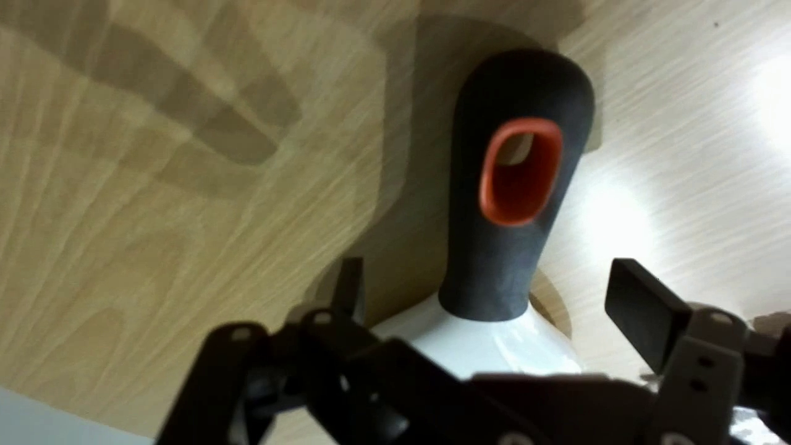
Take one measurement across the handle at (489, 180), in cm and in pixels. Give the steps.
Actual size ~ 3.4 cm
Edges: (450, 171), (562, 199)
Apparent size = sqrt((562 - 450)**2 + (199 - 171)**2) = 115 px
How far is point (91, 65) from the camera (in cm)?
14.0
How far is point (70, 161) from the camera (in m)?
0.175
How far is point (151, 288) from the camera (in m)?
0.250
